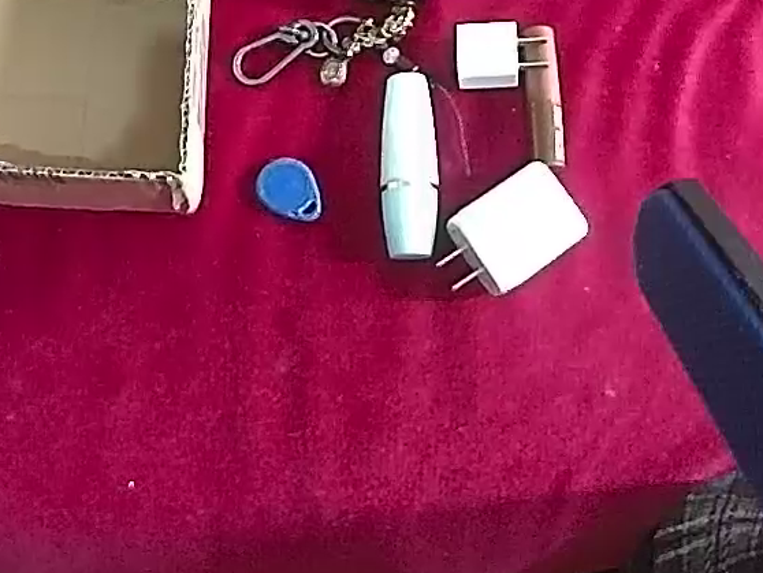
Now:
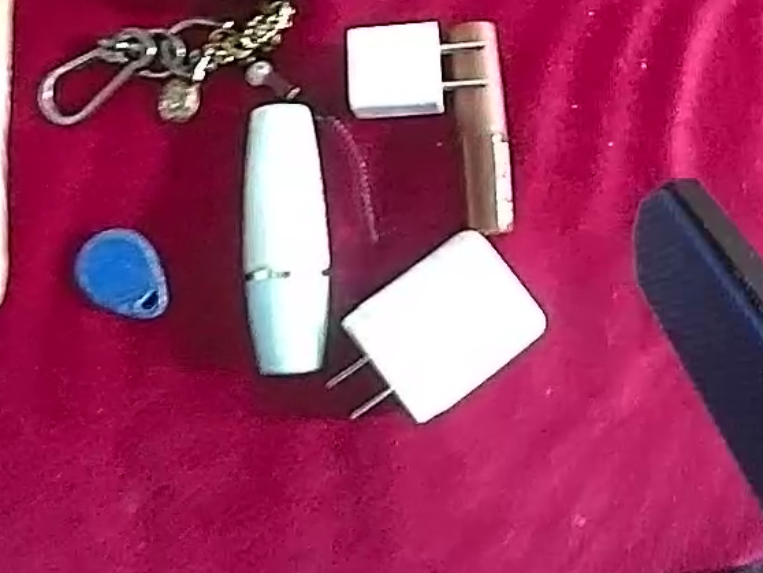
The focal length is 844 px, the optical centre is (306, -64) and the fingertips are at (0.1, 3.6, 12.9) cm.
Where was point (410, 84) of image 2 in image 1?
[498, 63]
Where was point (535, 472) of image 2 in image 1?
[578, 352]
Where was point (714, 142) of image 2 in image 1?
[708, 123]
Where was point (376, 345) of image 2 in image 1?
[471, 237]
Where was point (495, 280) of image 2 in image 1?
[554, 196]
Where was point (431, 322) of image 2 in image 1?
[508, 223]
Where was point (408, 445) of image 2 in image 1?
[488, 321]
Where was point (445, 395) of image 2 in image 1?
[516, 277]
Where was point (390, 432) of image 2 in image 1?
[476, 310]
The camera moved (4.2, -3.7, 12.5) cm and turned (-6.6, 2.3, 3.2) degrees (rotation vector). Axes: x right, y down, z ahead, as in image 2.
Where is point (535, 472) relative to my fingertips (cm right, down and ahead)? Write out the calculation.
In image 1: (578, 352)
Lens distortion: too large to triangulate
Estimated depth: about 22.6 cm
Right of the camera: about 7.4 cm
Down from the camera: about 17.4 cm
Offset = (right, down, depth) - fingertips = (7.4, 17.4, 22.6) - (0.1, 3.6, 12.9) = (7.3, 13.8, 9.7) cm
Is that point where the fingertips would close? no
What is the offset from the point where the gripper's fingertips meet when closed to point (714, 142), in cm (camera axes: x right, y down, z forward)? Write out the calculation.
In image 1: (708, 123)
Lens distortion: large, but it has little effect on this depth
With the camera's turn undone = (708, 123) rotated by (6.6, -2.3, -3.2) degrees = (668, 0)
Shift in y = 0 - 142 = -142 px
Pixels from centre = 0 - (-64) = 64 px
Depth = (focal length * move down - pixels from centre * move ahead) / shift = (844 * (-3.7) - 64 * 12.5) / (-142) = (-3122.8 - 800) / (-142) = -3922.8 / (-142) = 27.6 cm
Right of the camera: about 14.9 cm
Down from the camera: about 7.6 cm
Offset = (right, down, depth) - fingertips = (14.9, 7.6, 27.6) - (0.1, 3.6, 12.9) = (14.8, 4.0, 14.7) cm
Is that point where the fingertips would close? no
